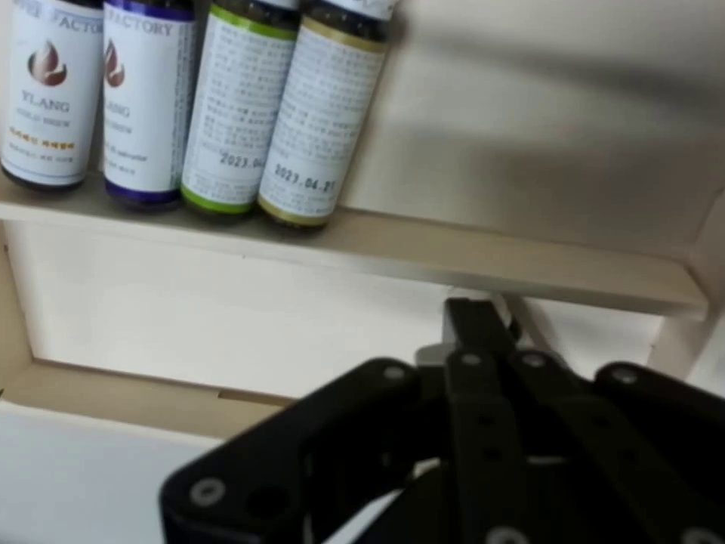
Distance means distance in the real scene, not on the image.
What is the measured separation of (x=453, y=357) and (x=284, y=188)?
7.3 cm

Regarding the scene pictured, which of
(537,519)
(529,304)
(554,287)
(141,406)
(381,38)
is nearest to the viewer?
(537,519)

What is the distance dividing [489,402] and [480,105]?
10.1 centimetres

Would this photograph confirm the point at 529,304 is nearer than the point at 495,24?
No

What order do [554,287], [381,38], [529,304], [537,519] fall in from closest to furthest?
[537,519]
[381,38]
[554,287]
[529,304]

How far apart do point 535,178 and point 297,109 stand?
0.079m

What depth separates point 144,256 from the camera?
0.210 m

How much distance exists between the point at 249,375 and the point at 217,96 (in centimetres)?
12.1

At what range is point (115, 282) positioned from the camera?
0.217 m

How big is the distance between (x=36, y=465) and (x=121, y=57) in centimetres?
22.4

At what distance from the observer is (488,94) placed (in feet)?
0.549

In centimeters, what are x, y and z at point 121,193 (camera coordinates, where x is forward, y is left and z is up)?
(17.1, 7.4, 2.4)

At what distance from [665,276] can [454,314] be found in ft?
0.251

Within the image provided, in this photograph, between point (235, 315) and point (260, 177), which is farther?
point (235, 315)

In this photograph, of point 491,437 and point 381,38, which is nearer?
point 491,437

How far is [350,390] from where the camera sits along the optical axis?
0.372 feet

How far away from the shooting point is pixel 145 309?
0.222m

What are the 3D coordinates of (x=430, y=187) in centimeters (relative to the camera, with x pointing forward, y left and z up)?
(18.4, -2.3, 2.8)

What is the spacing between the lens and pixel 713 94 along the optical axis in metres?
0.159

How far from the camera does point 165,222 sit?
175 millimetres

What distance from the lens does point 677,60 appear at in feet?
0.513

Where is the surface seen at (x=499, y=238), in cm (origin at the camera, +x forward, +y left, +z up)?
(18.6, -4.6, 1.1)

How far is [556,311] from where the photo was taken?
200 millimetres
